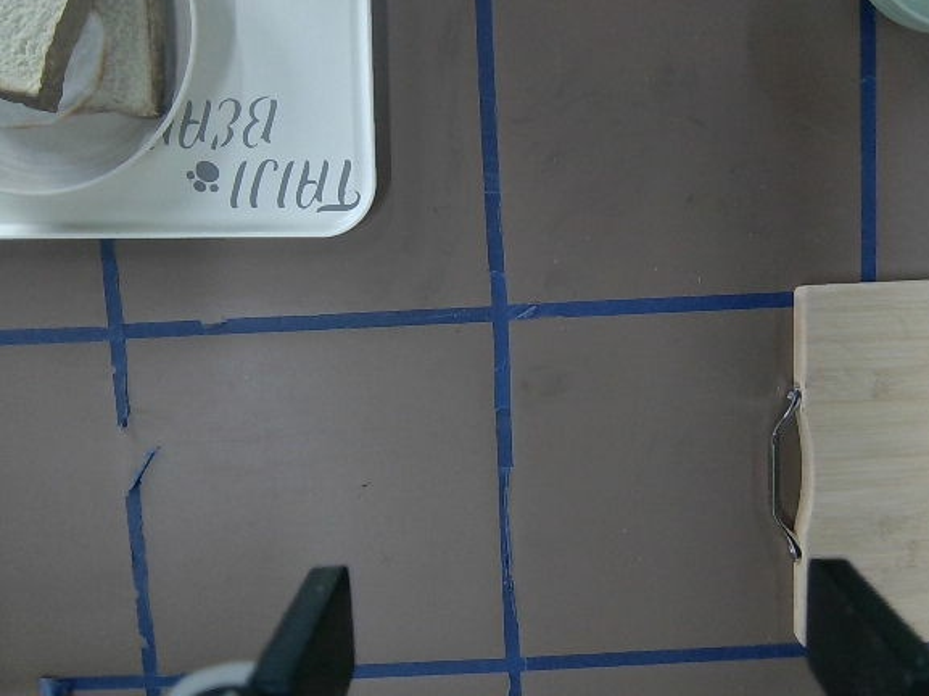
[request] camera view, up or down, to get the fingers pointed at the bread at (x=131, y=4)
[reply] Up, toward the bread at (x=131, y=4).
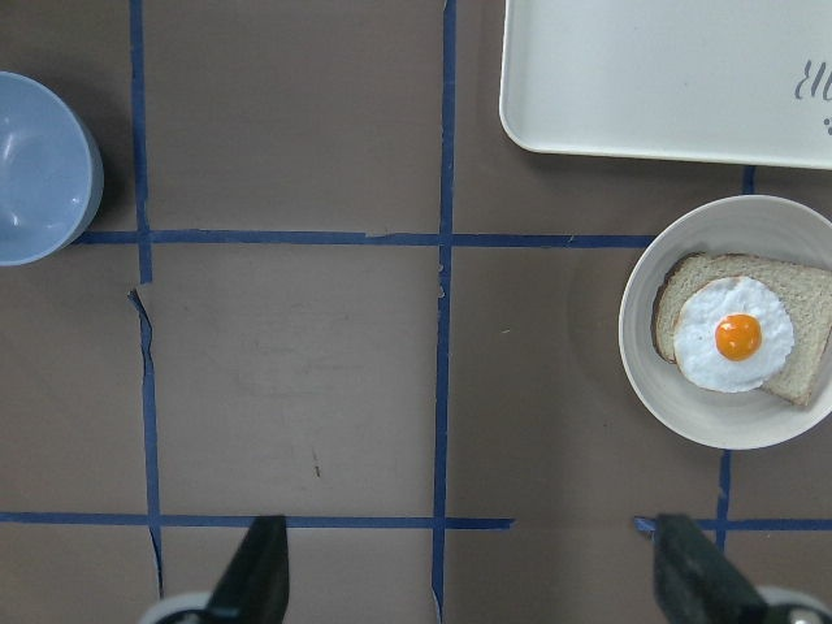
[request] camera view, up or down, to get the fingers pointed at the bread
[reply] Up, toward the bread.
